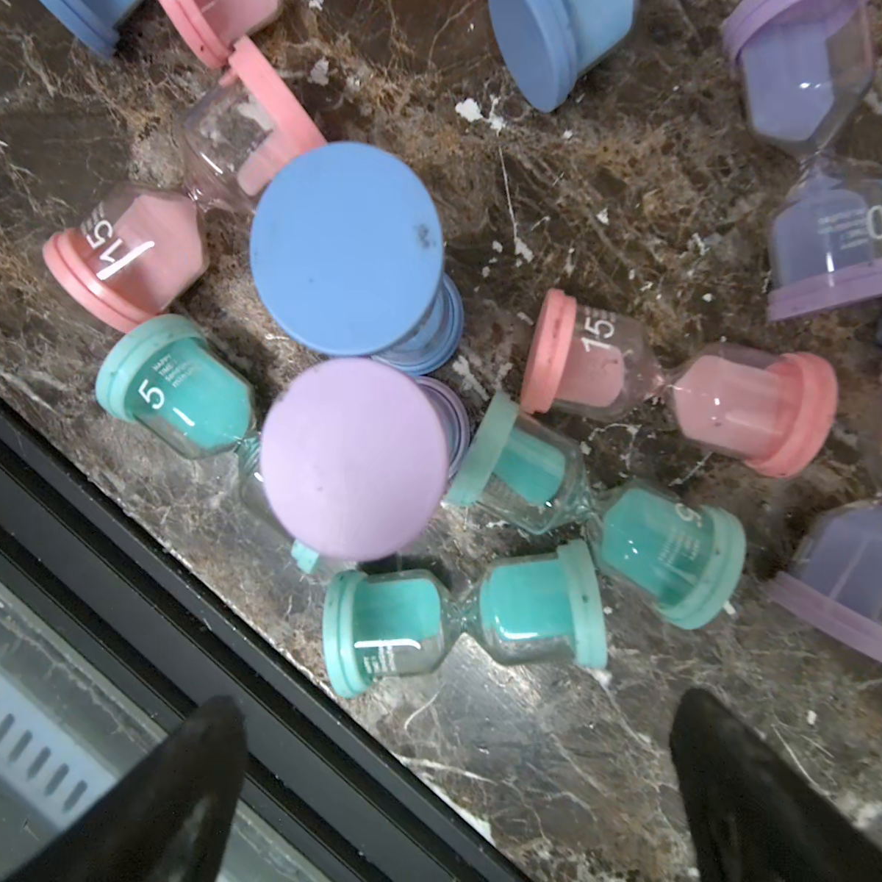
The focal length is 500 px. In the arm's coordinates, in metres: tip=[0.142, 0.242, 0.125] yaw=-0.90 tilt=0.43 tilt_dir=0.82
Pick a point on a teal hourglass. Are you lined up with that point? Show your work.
Teal hourglass: pixel (464, 619)
Where the gripper would land: (479, 554)
Error right in the image ≈ -0.004 m
Error up in the image ≈ -0.017 m
Image right, in the arm's axes = (cos(yaw), sin(yaw)) = (cos(-0.90), sin(-0.90)) = (0.622, -0.783)
Image up, in the arm's axes = (-sin(yaw), cos(yaw)) = (0.783, 0.622)
Move = error right * image right + error up * image up = -0.004 * (0.622, -0.783) + (-0.017) * (0.783, 0.622) = (-0.016, -0.007) m
Goal = tip + move = (0.142, 0.242) + (-0.016, -0.007) = (0.126, 0.235) m
Length of the move = sqrt((-0.016)^2 + (-0.007)^2) = 0.017 m
Lined up (within 0.02 m)? 0.017 < 0.02, so yes
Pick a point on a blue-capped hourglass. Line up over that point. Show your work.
Blue-capped hourglass: pixel (348, 247)
Where the gripper would land: (479, 554)
Error right in the image ≈ -0.026 m
Error up in the image ≈ 0.088 m
Image right, in the arm's axes = (cos(yaw), sin(yaw)) = (cos(-0.90), sin(-0.90)) = (0.622, -0.783)
Image up, in the arm's axes = (-sin(yaw), cos(yaw)) = (0.783, 0.622)
Move = error right * image right + error up * image up = -0.026 * (0.622, -0.783) + 0.088 * (0.783, 0.622) = (0.053, 0.075) m
Goal = tip + move = (0.142, 0.242) + (0.053, 0.075) = (0.195, 0.317) m
Length of the move = sqrt(0.053^2 + 0.075^2) = 0.092 m
Already lined up (within 0.02 m)? 0.092 >= 0.02, so no
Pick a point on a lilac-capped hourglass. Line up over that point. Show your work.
Lilac-capped hourglass: pixel (354, 459)
Where the gripper would land: (479, 554)
Error right in the image ≈ -0.024 m
Error up in the image ≈ 0.045 m
Image right, in the arm's axes = (cos(yaw), sin(yaw)) = (cos(-0.90), sin(-0.90)) = (0.622, -0.783)
Image up, in the arm's axes = (-sin(yaw), cos(yaw)) = (0.783, 0.622)
Move = error right * image right + error up * image up = -0.024 * (0.622, -0.783) + 0.045 * (0.783, 0.622) = (0.020, 0.047) m
Goal = tip + move = (0.142, 0.242) + (0.020, 0.047) = (0.162, 0.289) m
Length of the move = sqrt(0.020^2 + 0.047^2) = 0.051 m
Already lined up (within 0.02 m)? 0.051 >= 0.02, so no
